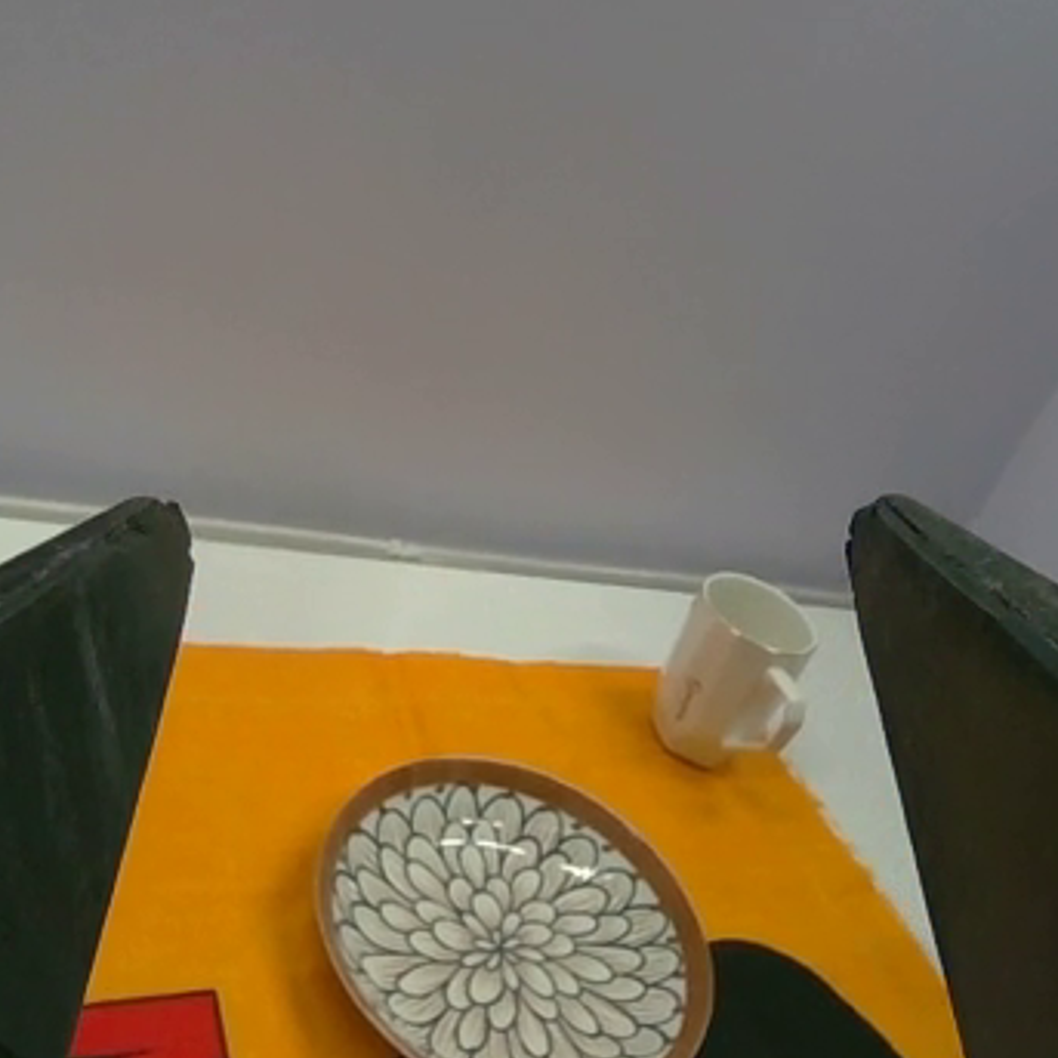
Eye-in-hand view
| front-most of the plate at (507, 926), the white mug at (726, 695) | plate |
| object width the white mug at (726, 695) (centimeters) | 9.3 |
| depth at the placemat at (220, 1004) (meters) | 0.520 |
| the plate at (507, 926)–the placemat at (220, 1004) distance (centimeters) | 15.1 |
